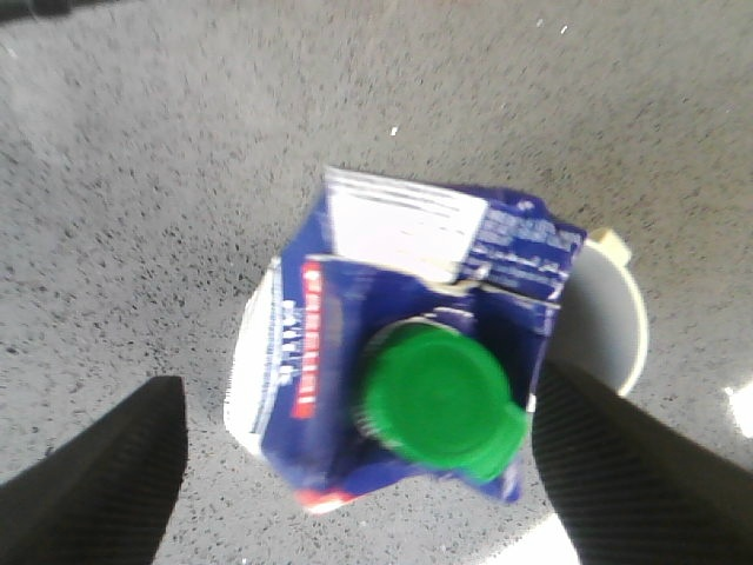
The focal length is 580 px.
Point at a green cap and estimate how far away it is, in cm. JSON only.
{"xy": [438, 405], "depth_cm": 12.4}
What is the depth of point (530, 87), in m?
0.413
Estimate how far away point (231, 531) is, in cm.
30.1
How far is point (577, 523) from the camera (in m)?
0.094
